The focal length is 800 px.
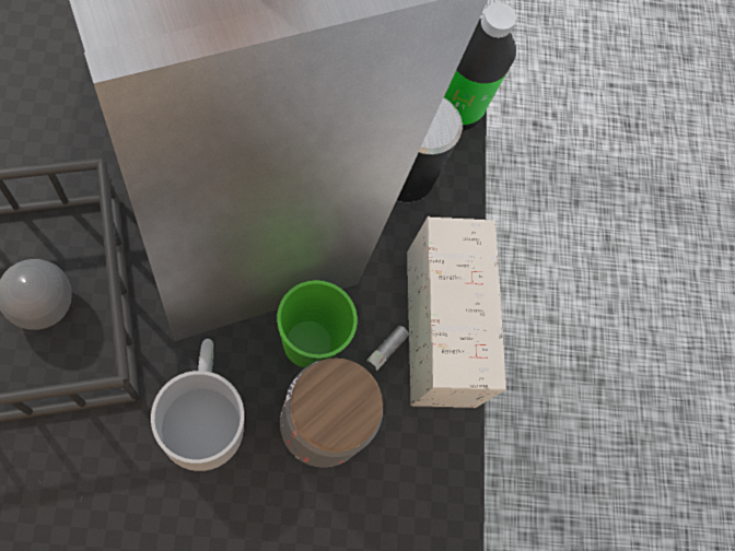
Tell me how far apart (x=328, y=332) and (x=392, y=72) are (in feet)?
1.345

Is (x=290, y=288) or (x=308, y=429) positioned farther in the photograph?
(x=290, y=288)

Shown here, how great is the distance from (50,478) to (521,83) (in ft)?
4.291

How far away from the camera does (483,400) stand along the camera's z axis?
770 mm

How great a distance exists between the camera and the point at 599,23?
179.6cm

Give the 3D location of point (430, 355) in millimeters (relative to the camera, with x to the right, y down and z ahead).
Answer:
(56, 72, 724)

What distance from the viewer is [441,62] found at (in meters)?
0.444

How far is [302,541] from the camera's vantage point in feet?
2.435

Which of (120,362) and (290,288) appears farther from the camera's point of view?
(290,288)

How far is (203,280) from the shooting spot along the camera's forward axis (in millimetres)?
642

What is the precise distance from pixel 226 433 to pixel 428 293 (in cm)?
23.3

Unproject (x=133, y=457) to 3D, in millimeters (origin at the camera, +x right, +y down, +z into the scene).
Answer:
(-219, 171, 742)

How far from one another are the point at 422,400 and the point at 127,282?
0.312m

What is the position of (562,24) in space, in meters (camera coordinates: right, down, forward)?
(0.426, -0.549, 1.780)

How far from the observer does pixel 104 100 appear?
357 millimetres

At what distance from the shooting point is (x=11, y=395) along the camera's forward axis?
0.657 meters

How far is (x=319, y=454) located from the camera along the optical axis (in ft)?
2.199

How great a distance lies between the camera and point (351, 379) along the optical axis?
674 millimetres

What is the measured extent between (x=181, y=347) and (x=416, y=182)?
0.287 m

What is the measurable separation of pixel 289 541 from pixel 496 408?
80.2 centimetres
